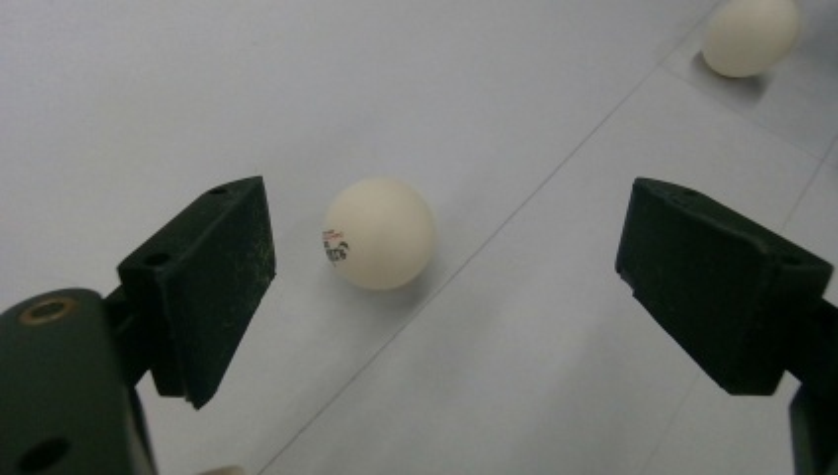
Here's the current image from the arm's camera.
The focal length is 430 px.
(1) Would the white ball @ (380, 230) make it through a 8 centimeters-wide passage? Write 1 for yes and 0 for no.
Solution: 1
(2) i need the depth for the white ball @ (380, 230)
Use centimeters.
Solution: around 13.8 centimeters
